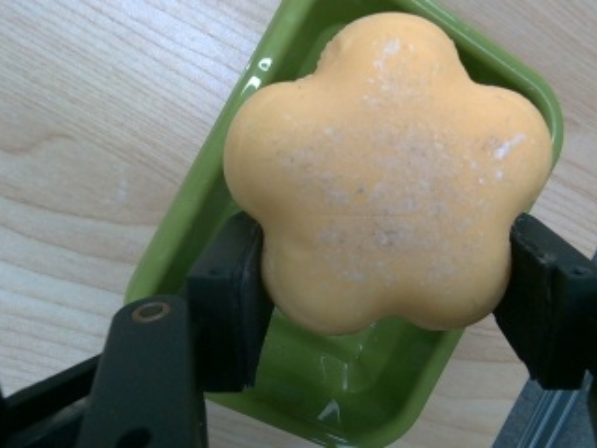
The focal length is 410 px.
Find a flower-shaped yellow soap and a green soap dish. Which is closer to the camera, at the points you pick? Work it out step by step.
Flower-shaped yellow soap: at (387, 155), depth ≈ 7.1 cm
Green soap dish: at (340, 392), depth ≈ 13.9 cm
Compare the depths: 7.1 < 13.9
Closer to the camera: flower-shaped yellow soap
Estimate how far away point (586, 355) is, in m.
0.072
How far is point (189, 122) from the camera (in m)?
0.138
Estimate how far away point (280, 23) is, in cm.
10.4
